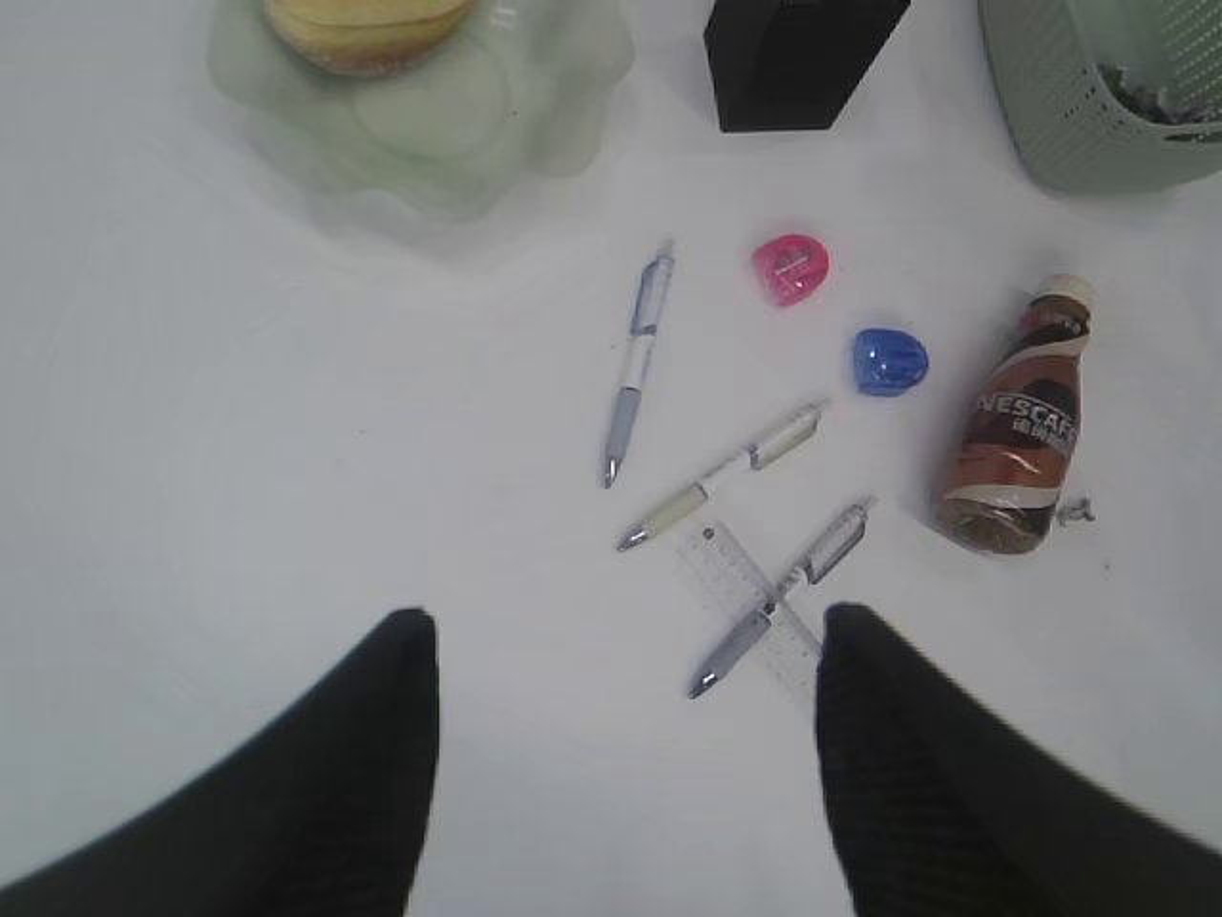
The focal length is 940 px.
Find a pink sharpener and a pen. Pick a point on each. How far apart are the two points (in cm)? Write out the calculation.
Pink sharpener: pixel (795, 262), depth ≈ 53.5 cm
Pen: pixel (655, 281), depth ≈ 52.5 cm
Difference across the image ≈ 8.1 cm
Depth difference = 53.5 - 52.5 = 1.0 cm
Distance = √(difference across the image² + depth difference²) = √(8.1² + 1.0²) = 8.2 cm
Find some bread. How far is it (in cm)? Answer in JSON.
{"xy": [350, 37], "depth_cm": 48.7}
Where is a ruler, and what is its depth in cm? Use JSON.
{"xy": [732, 583], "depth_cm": 49.2}
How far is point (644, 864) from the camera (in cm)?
45.0
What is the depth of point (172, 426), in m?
0.47
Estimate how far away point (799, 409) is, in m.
0.53
